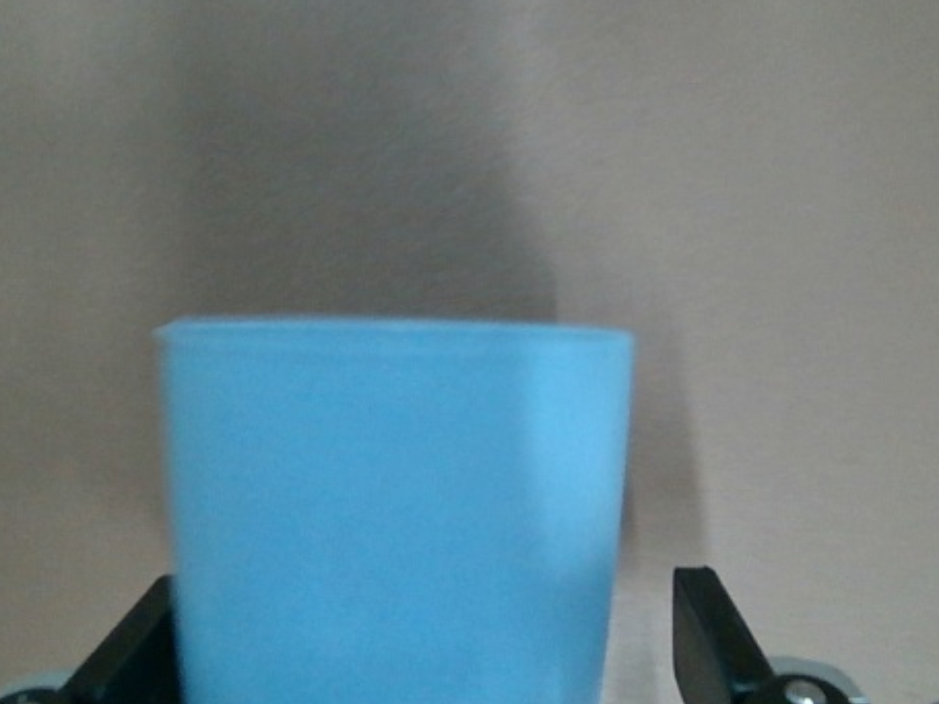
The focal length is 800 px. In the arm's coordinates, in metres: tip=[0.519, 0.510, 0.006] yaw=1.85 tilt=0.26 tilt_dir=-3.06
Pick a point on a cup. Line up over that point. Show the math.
Cup: at (393, 552)
Going straight down, the gripper lands at: (441, 616)
Offset right in the image ≈ -0.007 m
Offset up in the image ≈ 0.019 m
Image right, in the arm's axes = (cos(yaw), sin(yaw)) = (cos(1.85), sin(1.85)) = (-0.276, 0.961)
Image up, in the arm's axes = (-sin(yaw), cos(yaw)) = (-0.961, -0.276)
Move = offset right × image right + offset up × image up = -0.007 × (-0.276, 0.961) + 0.019 × (-0.961, -0.276) = (-0.016, -0.012) m
New position = tip + move = (0.519, 0.510) + (-0.016, -0.012) = (0.503, 0.498) m
Distance to move = √((-0.016)² + (-0.012)²) = 0.02000 m
Lined up before the move (within 0.02 m)? 0.02000 ≥ 0.02, so no
